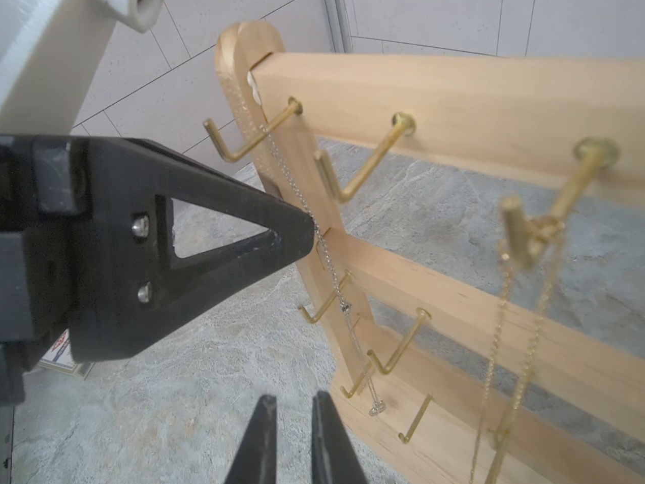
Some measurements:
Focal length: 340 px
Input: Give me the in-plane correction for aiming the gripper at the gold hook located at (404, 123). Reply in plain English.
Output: For a straight-on approach to the gold hook located at (404, 123), shift the end effector 1.1 in right and 2.7 in up.
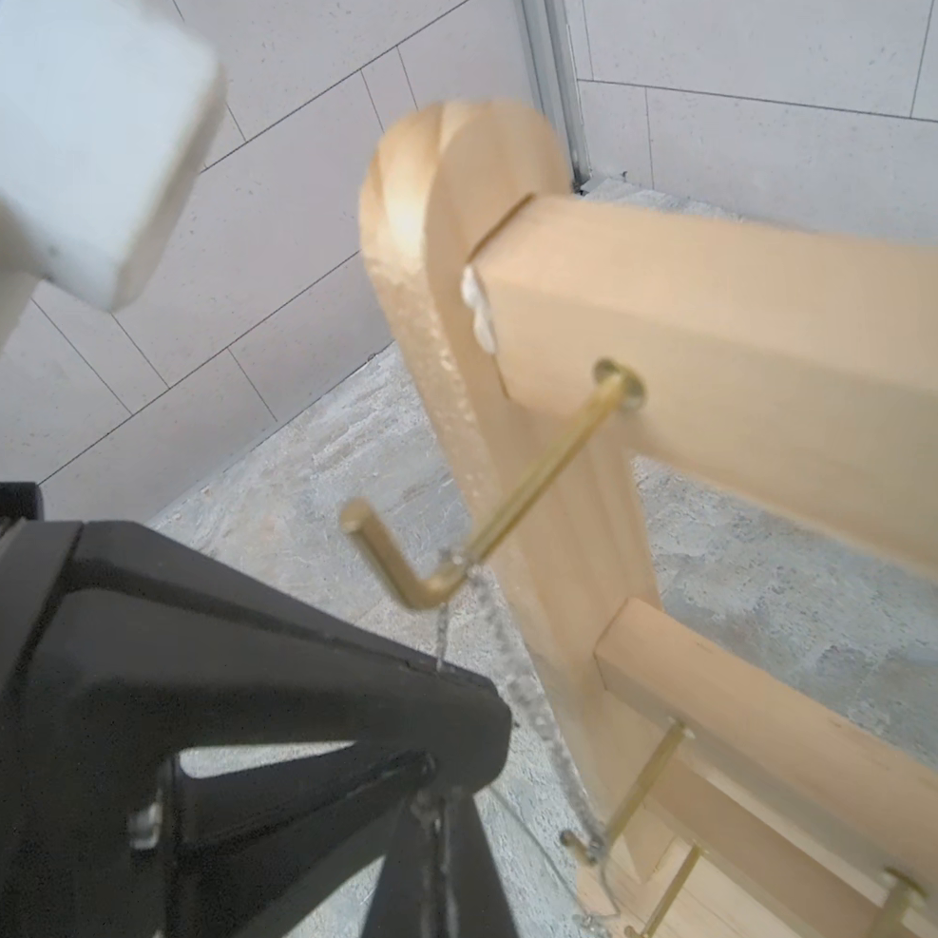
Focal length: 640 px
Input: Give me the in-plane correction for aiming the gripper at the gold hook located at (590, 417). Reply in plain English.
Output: For a straight-on approach to the gold hook located at (590, 417), shift the end effector 0.6 in right and 2.4 in up.
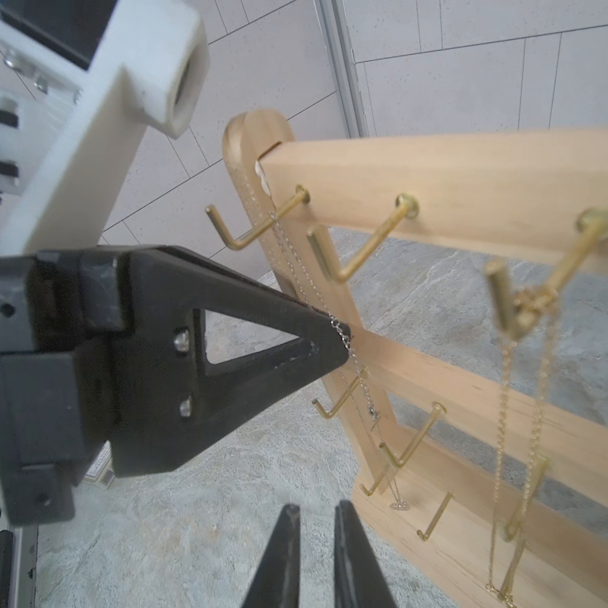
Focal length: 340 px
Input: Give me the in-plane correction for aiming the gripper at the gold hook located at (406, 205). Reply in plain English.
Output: For a straight-on approach to the gold hook located at (406, 205), shift the end effector 0.9 in right and 2.9 in up.
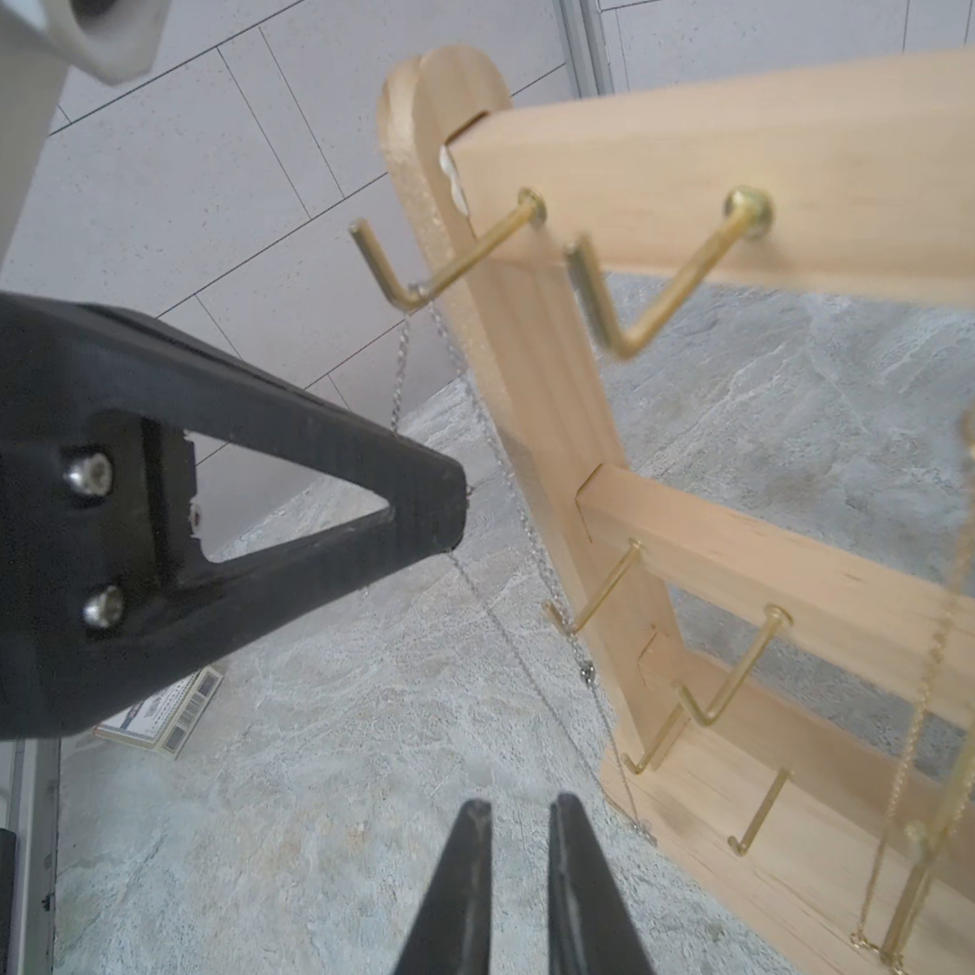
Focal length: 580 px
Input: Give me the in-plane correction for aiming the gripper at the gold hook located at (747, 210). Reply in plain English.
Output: For a straight-on approach to the gold hook located at (747, 210), shift the end effector 1.1 in right and 3.3 in up.
